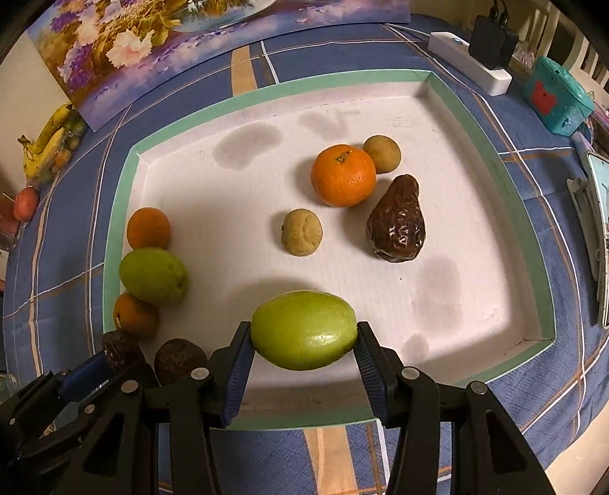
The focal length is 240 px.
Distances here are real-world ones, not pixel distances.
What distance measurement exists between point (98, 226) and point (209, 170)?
15.3 centimetres

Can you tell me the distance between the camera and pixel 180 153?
7.64 inches

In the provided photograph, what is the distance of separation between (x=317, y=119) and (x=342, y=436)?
0.228 meters

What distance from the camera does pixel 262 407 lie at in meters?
0.121

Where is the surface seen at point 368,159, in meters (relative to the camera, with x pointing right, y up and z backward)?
(0.036, 0.051, -0.129)

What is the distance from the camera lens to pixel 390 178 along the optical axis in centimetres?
15.3

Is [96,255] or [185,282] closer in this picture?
[185,282]

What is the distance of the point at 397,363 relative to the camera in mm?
80

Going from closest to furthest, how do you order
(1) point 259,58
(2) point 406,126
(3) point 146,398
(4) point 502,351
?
(3) point 146,398 → (4) point 502,351 → (2) point 406,126 → (1) point 259,58

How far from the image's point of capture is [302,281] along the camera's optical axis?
14.1 cm

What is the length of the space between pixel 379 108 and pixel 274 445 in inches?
10.32

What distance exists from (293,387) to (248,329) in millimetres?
48

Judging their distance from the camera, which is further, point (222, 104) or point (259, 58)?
point (259, 58)

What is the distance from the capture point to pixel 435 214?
0.462 feet

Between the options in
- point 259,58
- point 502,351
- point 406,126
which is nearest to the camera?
point 502,351

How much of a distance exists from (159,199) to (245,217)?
0.301 feet

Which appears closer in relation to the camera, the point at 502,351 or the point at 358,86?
the point at 502,351

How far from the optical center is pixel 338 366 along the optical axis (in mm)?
122

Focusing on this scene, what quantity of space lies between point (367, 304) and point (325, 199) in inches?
2.54

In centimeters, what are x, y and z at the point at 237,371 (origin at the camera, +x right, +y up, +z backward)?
(-2.5, -4.7, -8.1)

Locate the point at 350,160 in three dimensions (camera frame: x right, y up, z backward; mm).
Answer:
(25, 48, -125)

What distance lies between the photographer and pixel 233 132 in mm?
190

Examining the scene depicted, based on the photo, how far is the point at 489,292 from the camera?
11.9 centimetres
